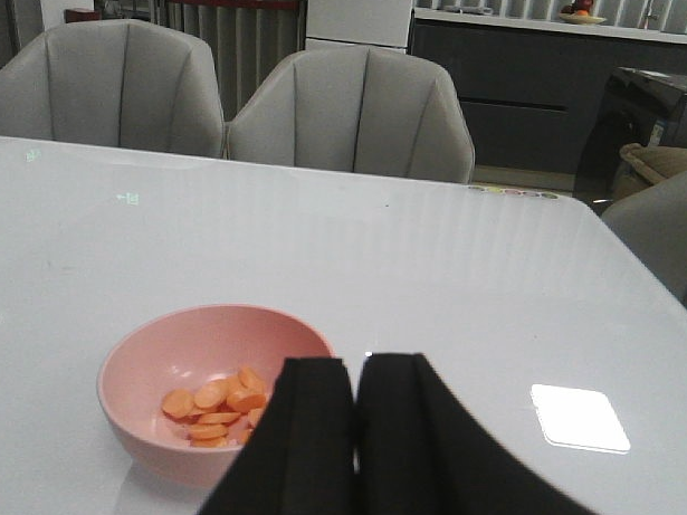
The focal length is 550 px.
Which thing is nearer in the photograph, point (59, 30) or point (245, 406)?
point (245, 406)

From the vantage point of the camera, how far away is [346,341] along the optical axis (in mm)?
457

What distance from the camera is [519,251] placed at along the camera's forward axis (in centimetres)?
65.2

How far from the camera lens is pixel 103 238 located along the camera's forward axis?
591mm

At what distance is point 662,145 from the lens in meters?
1.609

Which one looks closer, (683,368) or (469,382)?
(469,382)

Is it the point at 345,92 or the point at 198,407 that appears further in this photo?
the point at 345,92

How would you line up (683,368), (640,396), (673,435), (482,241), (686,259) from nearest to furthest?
(673,435) → (640,396) → (683,368) → (482,241) → (686,259)

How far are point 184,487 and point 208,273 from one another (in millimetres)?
255

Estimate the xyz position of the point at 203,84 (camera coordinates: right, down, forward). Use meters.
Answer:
(-0.275, -0.341, 1.081)

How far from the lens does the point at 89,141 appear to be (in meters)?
1.157

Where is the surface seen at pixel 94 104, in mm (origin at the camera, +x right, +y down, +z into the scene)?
(-516, -318, 1145)

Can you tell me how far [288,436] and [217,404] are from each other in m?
0.280

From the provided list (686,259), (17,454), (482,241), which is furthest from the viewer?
(686,259)

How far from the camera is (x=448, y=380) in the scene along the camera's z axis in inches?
16.69

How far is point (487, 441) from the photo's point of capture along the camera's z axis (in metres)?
0.085

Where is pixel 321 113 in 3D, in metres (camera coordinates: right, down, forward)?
(-0.046, -0.297, 1.123)

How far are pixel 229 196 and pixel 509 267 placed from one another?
37.4 centimetres

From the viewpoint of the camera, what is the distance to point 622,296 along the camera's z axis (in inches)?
22.62

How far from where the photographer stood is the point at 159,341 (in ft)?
1.201

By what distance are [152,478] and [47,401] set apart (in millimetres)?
103

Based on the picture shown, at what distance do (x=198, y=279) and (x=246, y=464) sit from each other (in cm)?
46.3

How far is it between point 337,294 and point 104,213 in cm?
31.3
